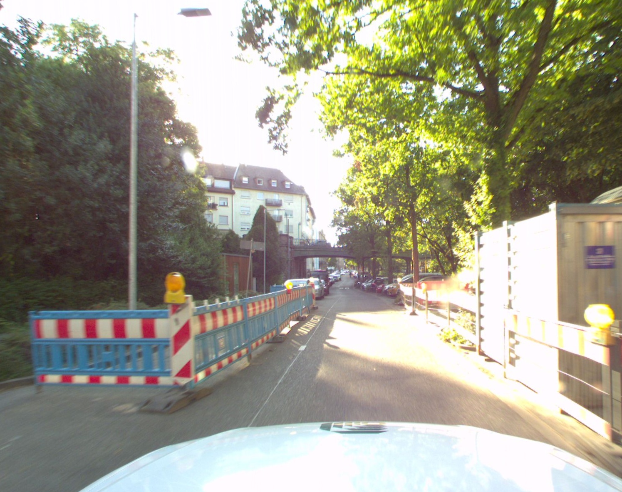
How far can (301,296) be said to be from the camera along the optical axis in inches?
550

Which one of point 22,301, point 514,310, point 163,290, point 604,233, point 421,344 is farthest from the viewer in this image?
point 163,290

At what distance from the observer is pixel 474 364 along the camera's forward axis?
641 cm

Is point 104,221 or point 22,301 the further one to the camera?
point 104,221

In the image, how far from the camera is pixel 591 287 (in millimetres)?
4163

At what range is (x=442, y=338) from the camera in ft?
28.5

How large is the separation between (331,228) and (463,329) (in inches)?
1372

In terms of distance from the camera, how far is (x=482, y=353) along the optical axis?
6.89 meters

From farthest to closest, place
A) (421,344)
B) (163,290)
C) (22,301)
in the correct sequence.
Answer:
(163,290) → (22,301) → (421,344)

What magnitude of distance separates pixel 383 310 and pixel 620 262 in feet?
41.6

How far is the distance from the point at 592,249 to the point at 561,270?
1.43ft

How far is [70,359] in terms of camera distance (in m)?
7.27

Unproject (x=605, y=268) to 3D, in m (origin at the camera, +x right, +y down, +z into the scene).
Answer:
(3.25, 0.24, 4.15)

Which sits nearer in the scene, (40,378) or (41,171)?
(40,378)

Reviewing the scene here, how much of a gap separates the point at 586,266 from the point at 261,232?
33582mm

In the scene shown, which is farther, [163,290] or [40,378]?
[163,290]

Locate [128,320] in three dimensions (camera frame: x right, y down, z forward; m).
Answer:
(-2.32, 0.97, 5.41)

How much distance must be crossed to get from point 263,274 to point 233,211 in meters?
40.6

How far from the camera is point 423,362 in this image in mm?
6604

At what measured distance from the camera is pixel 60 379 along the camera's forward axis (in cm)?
566

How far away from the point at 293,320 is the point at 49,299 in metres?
7.03

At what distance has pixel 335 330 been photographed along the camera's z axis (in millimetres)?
10503

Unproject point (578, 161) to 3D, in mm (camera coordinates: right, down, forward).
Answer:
(8132, -2520, 11652)
